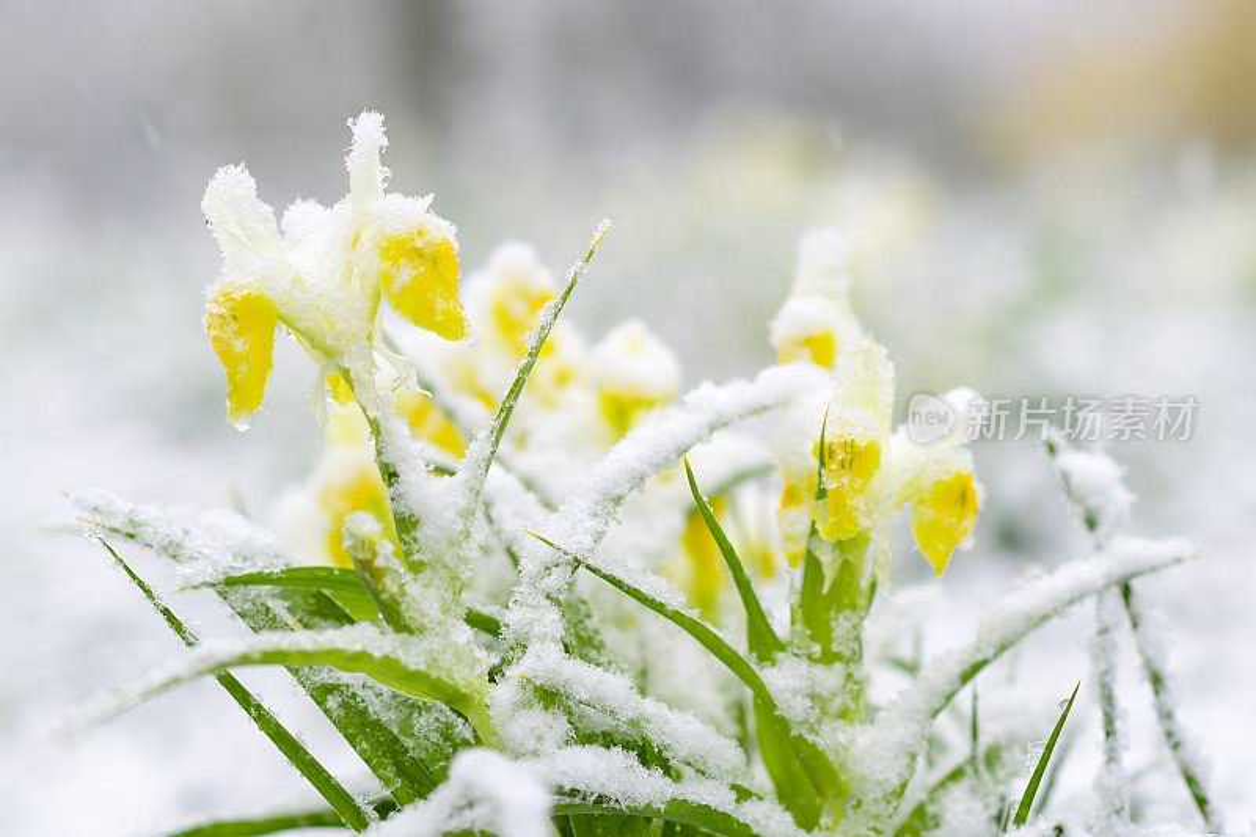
The distance from the camera to the drooping flower head at [327, 275] is 10.8 inches.
The camera's distance to the point at [817, 660] comes out to 12.0 inches.
Of the point at [1082, 484] and the point at [346, 258], the one farther from the camera is the point at [1082, 484].
Taking depth into account, the point at [817, 660] and the drooping flower head at [327, 275] are 5.5 inches apart.
The range from the camera to the point at [1079, 490] is 12.8 inches.
